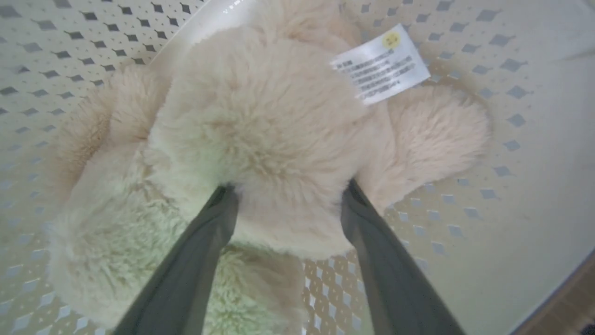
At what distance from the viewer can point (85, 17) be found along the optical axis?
148 mm

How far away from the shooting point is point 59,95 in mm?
164

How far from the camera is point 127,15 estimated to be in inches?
6.35

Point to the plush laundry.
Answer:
(261, 139)

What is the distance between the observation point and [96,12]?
0.150 metres

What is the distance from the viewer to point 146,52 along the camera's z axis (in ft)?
0.586

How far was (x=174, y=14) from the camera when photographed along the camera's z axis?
6.83 inches

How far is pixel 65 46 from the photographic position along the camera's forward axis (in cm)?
15.0

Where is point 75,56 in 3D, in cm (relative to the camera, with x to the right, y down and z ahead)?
(-16.3, -8.9, 15.8)

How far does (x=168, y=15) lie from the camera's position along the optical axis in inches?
6.78

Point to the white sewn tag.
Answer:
(380, 64)
